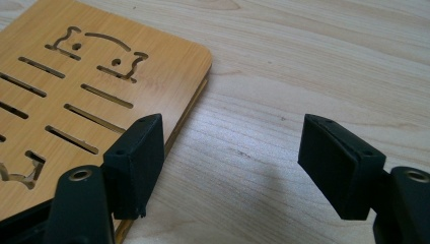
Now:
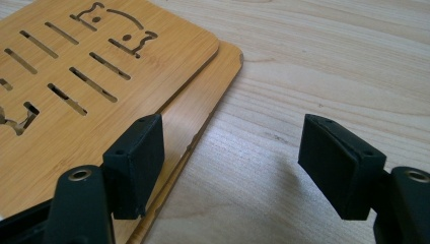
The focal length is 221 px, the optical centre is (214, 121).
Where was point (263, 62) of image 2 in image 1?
[229, 75]
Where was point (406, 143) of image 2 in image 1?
hidden
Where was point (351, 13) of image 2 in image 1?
[317, 21]
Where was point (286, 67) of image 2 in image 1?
[252, 80]
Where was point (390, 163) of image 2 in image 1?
hidden
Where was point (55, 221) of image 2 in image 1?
on the gripper
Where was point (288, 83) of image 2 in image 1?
[253, 97]
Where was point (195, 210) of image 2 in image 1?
[161, 229]
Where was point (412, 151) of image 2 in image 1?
hidden
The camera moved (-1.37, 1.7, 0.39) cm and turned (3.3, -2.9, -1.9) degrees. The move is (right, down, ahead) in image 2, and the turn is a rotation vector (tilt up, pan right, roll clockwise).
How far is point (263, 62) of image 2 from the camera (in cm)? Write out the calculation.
In image 1: (229, 75)
Lens distortion: small
Corrected for the turn = (229, 75) rotated by (-3.3, 2.9, 1.9) degrees = (241, 89)
Parallax in y = 89 − 62 = 27 px
Pixels from centre = 89 − 121 = -32 px
Depth = (focal length × move down − pixels from centre × move ahead) ÷ parallax = (221 × 1.7 − (-32) × 0.39) ÷ 27 = (375.7 − (-12.48)) ÷ 27 = 388.18 ÷ 27 = 14.4 cm
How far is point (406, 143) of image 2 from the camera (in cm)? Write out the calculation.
In image 1: hidden, so can't triangulate
Depth by eye ≈ 11.8 cm
